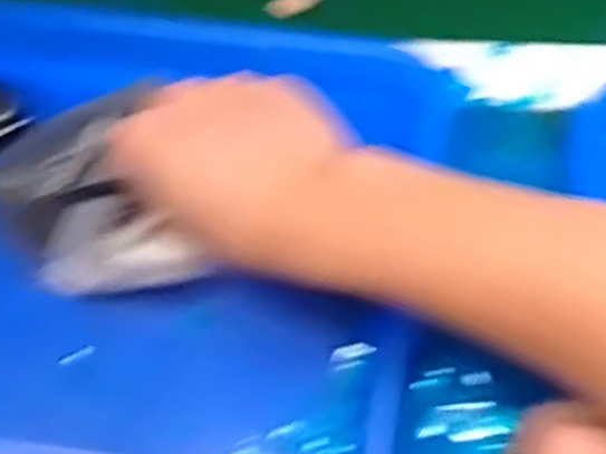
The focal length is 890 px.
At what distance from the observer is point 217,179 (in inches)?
14.82

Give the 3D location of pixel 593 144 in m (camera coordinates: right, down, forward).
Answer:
(0.141, -0.040, 0.408)

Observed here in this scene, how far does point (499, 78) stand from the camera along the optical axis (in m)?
0.46

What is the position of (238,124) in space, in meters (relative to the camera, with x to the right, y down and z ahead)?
(-0.024, -0.043, 0.380)

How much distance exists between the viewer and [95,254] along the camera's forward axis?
0.45m

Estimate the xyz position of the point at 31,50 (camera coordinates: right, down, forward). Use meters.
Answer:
(-0.141, -0.097, 0.519)

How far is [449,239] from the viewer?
0.29 m

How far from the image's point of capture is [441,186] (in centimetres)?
30.0

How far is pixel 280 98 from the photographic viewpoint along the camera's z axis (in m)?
0.39

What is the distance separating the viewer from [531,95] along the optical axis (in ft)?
1.48

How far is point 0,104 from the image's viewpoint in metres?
0.51

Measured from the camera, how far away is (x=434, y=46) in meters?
0.47
